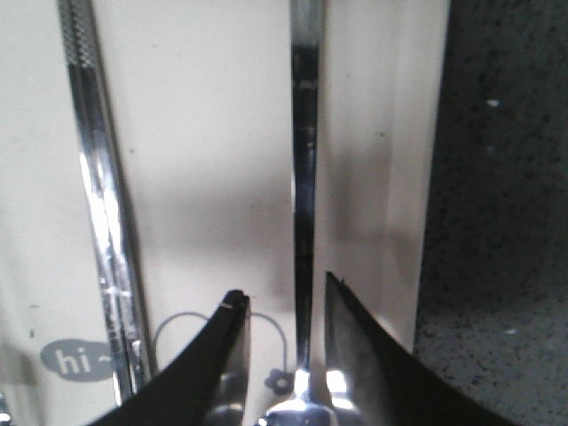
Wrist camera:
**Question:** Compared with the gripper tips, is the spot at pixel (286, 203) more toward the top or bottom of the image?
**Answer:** top

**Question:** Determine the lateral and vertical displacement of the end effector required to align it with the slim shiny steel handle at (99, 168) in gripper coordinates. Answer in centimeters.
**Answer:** left: 6.0 cm and up: 3.3 cm

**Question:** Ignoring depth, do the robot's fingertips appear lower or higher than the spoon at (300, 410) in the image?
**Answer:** higher

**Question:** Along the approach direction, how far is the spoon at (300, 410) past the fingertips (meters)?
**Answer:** about 0.023 m

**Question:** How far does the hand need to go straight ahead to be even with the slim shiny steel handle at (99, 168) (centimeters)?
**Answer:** about 3.3 cm

